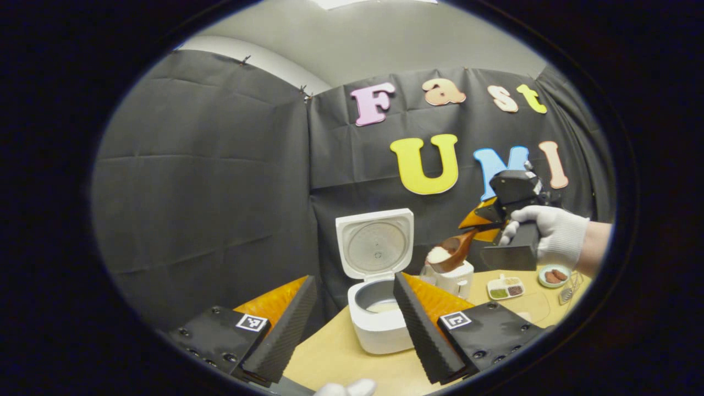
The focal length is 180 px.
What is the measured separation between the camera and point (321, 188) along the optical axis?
1.043 m

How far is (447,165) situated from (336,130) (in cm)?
68.8

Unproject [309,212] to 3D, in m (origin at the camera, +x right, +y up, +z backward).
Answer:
(-0.259, -0.087, -1.017)

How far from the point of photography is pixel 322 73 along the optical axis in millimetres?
2045

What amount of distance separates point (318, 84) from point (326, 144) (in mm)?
2010

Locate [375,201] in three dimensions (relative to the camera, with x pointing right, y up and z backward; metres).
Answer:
(0.115, -0.011, -0.916)

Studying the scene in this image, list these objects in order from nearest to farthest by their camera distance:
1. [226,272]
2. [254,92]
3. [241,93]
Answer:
[226,272], [241,93], [254,92]

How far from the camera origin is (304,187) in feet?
3.302

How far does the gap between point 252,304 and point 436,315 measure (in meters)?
0.117

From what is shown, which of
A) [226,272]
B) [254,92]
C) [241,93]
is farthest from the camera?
[254,92]

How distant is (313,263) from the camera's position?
960mm

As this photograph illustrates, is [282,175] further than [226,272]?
Yes

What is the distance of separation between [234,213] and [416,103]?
110.7 centimetres

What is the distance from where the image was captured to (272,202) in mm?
796

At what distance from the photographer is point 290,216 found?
0.881 metres

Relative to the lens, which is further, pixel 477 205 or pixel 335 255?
pixel 335 255

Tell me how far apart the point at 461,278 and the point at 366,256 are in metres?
0.339

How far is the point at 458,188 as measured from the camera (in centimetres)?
74.6

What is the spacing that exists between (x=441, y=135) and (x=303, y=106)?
0.947m

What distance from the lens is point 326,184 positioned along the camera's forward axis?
1.030 meters

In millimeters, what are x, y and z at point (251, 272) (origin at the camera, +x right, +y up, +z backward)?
(-453, -367, -622)

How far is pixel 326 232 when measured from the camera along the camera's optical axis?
1.036 metres

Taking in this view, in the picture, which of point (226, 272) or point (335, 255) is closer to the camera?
point (226, 272)
